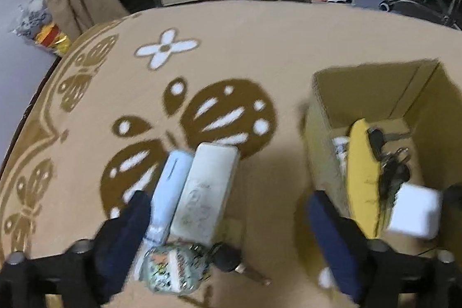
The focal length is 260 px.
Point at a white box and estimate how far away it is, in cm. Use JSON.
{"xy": [208, 187], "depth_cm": 26.4}
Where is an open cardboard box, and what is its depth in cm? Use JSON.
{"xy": [369, 88], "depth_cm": 21.6}
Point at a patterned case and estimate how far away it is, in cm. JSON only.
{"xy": [172, 271], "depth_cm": 21.9}
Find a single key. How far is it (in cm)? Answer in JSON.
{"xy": [236, 264], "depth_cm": 22.9}
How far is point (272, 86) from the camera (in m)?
0.33
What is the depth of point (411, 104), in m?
0.24
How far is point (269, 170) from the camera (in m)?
0.28
